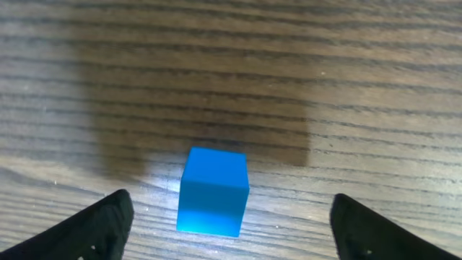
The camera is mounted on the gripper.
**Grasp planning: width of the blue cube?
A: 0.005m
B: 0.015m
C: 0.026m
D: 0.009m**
C: 0.026m

